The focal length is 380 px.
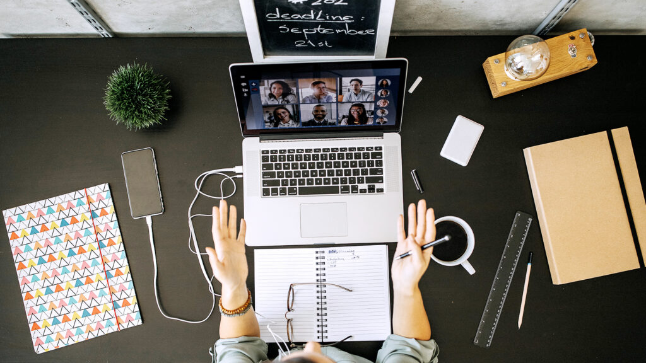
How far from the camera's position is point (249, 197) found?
1110 mm

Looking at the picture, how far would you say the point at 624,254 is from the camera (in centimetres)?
108

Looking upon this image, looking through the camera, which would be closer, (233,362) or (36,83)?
(233,362)

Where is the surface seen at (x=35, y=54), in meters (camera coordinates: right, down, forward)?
(-0.88, -0.39, 1.17)

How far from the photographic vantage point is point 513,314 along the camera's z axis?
3.62 feet

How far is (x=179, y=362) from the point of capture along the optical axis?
1.10m

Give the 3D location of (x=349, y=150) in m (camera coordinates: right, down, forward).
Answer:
(0.08, -0.09, 1.11)

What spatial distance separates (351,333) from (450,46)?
907mm

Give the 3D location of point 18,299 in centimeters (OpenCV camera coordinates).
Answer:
(-89, 34, 112)

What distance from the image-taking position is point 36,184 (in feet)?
3.78

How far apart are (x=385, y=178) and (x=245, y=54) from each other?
22.5 inches

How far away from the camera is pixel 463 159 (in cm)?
113

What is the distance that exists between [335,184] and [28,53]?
102 centimetres

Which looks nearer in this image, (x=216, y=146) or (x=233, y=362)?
(x=233, y=362)

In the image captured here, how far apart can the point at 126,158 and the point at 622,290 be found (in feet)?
4.93

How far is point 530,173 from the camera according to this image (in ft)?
3.67

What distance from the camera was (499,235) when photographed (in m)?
1.12

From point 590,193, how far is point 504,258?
11.7 inches

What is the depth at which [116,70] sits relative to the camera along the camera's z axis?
1.17 meters

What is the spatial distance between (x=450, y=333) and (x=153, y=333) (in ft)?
2.81
